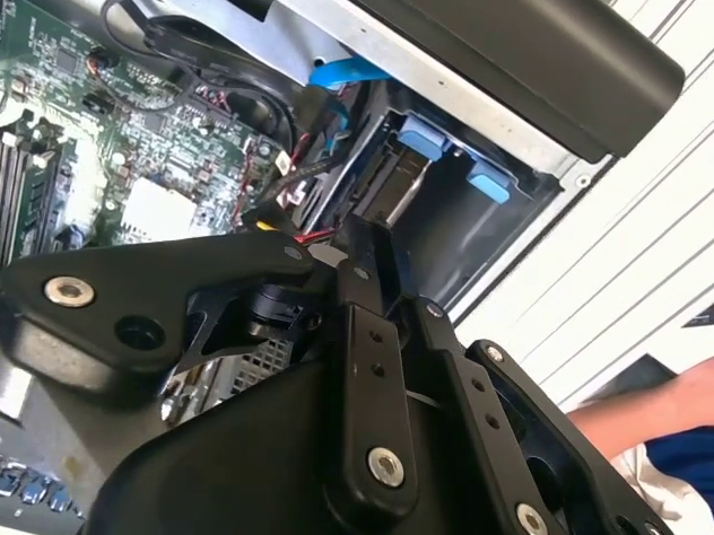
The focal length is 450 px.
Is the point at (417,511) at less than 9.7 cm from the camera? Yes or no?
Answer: Yes.
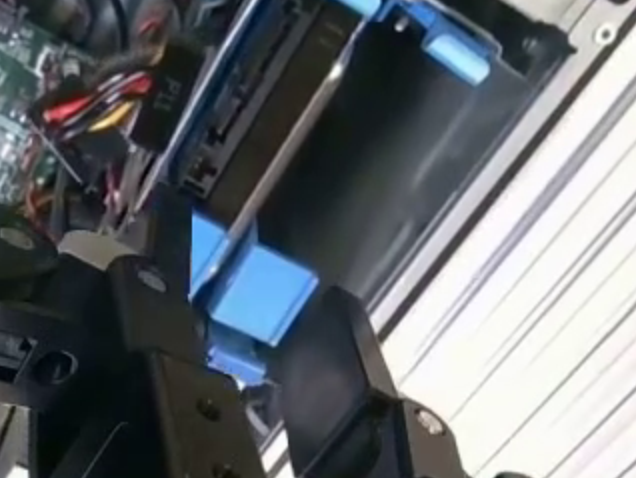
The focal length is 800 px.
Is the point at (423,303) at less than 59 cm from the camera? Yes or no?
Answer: Yes.
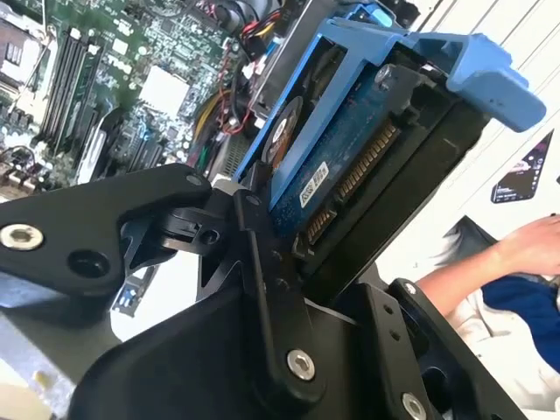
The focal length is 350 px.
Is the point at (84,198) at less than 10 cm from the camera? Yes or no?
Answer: Yes.
